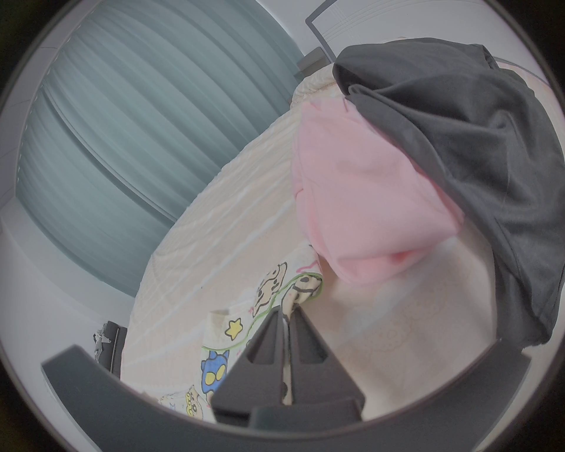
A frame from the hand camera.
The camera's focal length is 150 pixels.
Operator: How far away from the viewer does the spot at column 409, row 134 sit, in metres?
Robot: 0.061
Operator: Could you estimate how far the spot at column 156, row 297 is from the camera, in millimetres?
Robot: 355
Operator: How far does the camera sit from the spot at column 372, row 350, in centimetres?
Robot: 6.6
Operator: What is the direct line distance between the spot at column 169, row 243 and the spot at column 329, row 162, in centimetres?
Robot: 83.3
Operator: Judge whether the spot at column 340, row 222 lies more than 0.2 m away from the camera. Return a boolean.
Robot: false
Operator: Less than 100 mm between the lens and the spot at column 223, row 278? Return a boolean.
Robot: false
